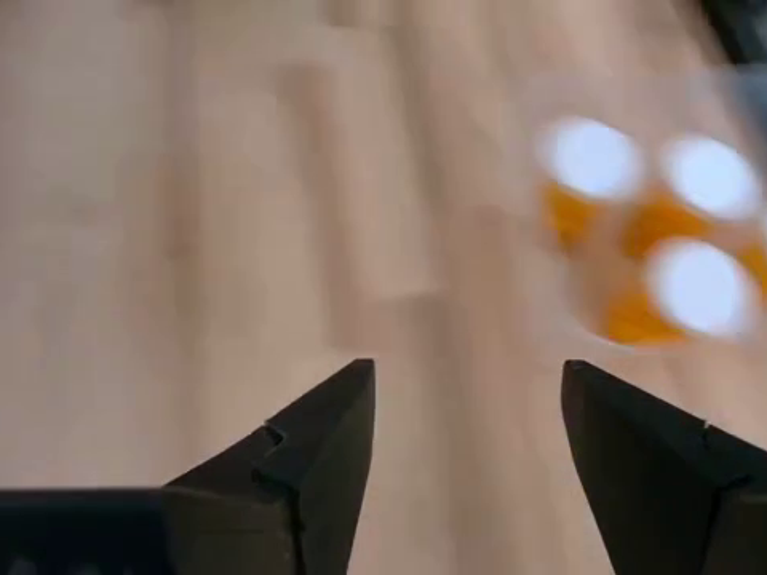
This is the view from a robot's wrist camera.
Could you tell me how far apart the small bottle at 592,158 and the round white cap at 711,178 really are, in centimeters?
6.3
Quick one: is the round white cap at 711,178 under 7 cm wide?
yes
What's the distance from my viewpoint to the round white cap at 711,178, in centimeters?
25.9
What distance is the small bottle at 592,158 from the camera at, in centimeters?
25.3
